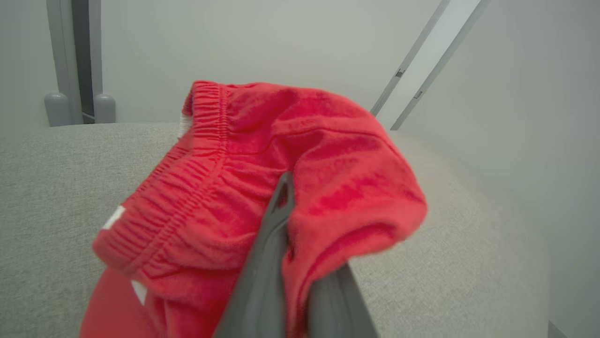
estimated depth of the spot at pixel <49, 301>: 13.1 centimetres
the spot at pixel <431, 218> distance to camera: 36.5 centimetres
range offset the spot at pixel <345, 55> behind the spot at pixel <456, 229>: 44.3 centimetres
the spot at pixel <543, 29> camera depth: 61.3 centimetres
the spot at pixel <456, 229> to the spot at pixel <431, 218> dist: 5.5 centimetres
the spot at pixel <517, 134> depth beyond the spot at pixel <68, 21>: 28.7 centimetres
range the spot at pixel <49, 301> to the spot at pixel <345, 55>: 90.2 centimetres
